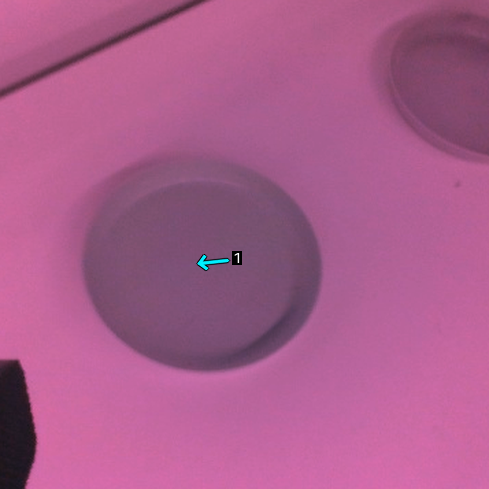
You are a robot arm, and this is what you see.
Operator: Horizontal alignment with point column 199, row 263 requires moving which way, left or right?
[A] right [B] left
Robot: B
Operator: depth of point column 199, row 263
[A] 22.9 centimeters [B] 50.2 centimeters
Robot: B
